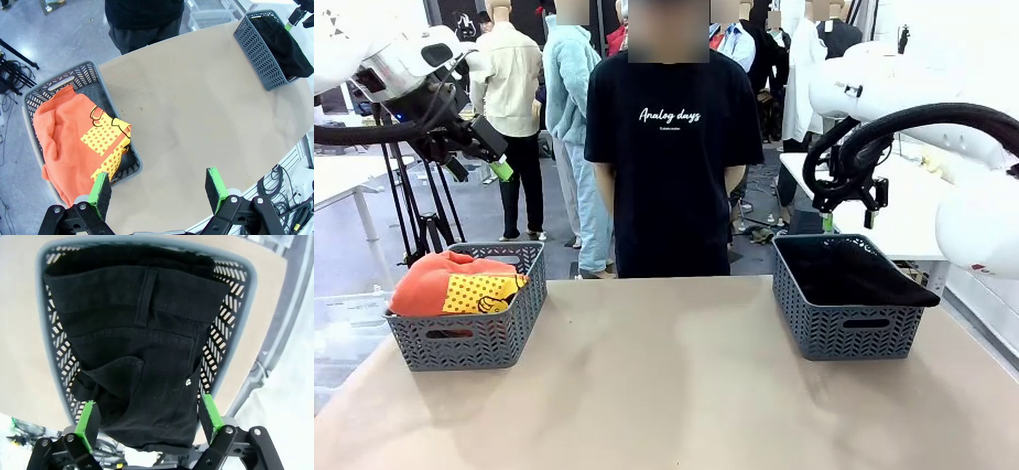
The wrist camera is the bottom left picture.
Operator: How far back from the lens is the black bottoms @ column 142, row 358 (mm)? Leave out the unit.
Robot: 188
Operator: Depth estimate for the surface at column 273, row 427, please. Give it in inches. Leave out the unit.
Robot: 49.7
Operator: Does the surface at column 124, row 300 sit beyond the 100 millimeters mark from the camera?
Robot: Yes
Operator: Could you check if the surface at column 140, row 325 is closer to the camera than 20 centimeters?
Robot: Yes
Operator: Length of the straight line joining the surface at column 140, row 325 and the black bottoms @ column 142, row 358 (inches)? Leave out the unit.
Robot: 1.4
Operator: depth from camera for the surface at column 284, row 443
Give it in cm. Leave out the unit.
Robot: 110.3
